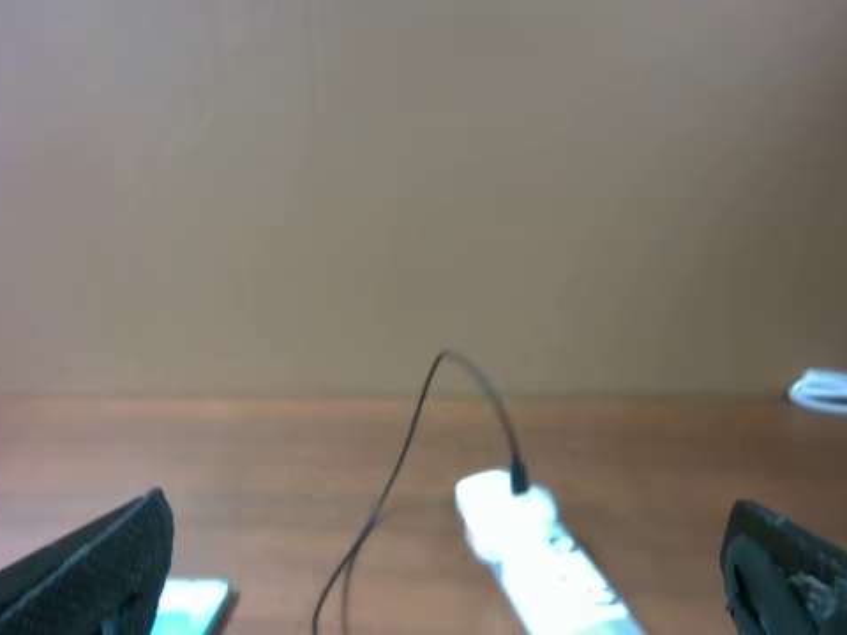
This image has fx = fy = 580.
forward reach from the jaw tips to the white adaptor at 565,600 = 21.2 centimetres.
wrist-cam gripper alignment to the white adaptor at 565,600 = Right: 8.2 centimetres, then down: 28.0 centimetres.
